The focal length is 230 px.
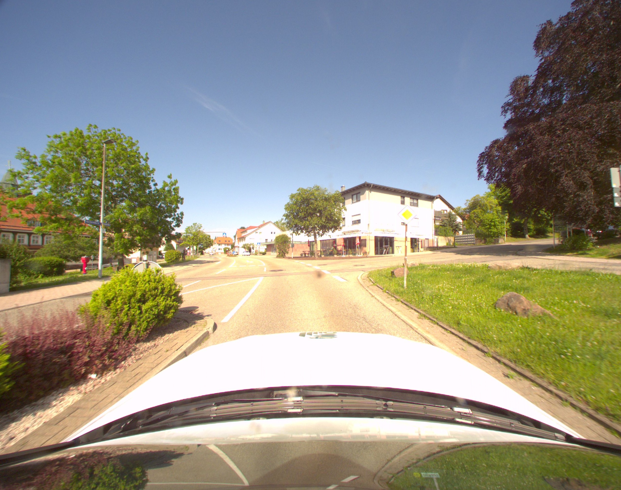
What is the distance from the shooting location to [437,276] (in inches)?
334

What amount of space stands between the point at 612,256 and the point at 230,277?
20.5 metres

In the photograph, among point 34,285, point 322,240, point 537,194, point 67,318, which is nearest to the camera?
point 67,318

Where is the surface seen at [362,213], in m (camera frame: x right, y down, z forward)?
(6.10, -3.82, 29.74)

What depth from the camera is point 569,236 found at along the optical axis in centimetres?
1526

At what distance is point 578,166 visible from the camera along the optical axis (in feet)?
42.3

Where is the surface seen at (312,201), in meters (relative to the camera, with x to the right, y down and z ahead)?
(-0.28, -4.99, 27.53)

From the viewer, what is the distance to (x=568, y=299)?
14.7 ft

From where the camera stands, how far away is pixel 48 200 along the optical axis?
1496cm

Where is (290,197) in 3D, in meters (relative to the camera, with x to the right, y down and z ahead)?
(-2.75, -5.15, 26.20)

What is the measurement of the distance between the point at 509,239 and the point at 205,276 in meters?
42.6

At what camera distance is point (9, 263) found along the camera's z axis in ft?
27.4

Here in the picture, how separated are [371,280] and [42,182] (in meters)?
19.5

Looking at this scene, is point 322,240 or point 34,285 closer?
point 34,285

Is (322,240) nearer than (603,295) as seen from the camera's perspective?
No

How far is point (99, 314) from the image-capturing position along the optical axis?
3263 millimetres

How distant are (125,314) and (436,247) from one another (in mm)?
34591

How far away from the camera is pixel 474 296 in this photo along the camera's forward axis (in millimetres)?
5348

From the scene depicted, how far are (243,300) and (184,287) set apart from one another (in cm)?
280

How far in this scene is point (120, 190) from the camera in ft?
62.0

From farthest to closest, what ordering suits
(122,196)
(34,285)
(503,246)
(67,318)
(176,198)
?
1. (503,246)
2. (176,198)
3. (122,196)
4. (34,285)
5. (67,318)

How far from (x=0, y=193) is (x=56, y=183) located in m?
8.56

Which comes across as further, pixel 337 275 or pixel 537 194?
pixel 537 194
